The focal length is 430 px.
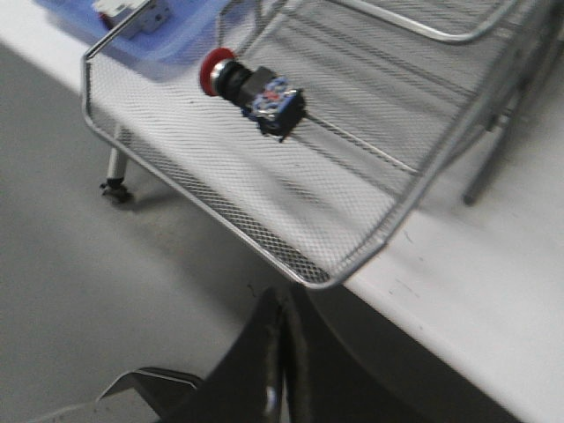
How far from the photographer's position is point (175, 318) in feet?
3.755

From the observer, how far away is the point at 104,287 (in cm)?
122.0

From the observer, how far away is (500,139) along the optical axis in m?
0.372

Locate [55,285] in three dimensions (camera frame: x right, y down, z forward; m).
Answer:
(-0.639, 0.241, 1.247)

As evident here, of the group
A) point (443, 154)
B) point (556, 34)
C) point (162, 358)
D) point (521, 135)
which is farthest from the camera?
point (162, 358)

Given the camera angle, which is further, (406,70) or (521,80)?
(406,70)

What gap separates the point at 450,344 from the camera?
1.043 feet

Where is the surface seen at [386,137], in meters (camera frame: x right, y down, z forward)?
(0.100, -0.059, 0.405)

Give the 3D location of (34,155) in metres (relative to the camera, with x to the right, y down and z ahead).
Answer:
(-0.831, -0.156, 1.489)

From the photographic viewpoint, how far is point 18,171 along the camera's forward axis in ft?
4.811

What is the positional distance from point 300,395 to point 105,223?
1.359 metres

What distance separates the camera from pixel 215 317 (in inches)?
44.46

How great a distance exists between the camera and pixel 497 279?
0.335 metres

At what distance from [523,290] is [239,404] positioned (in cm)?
32.7

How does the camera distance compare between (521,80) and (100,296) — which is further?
(100,296)

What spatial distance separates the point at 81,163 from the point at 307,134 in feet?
4.017

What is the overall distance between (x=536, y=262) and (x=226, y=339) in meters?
0.881

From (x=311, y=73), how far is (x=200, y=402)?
42.7cm

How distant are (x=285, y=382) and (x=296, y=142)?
1.132 ft

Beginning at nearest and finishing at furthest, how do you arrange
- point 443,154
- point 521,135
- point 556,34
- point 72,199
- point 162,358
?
point 443,154 < point 556,34 < point 521,135 < point 162,358 < point 72,199

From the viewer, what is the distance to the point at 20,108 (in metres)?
1.604

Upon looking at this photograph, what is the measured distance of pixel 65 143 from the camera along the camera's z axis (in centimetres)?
149.3

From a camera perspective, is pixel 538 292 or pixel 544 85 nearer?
pixel 538 292
